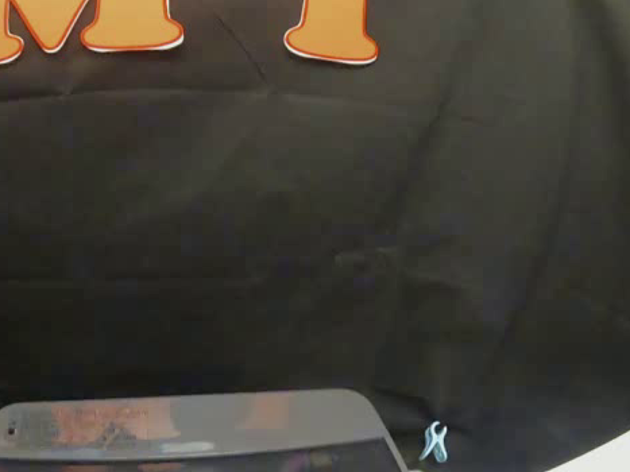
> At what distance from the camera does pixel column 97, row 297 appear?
77 cm
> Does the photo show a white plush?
no
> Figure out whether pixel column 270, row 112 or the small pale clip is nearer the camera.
pixel column 270, row 112
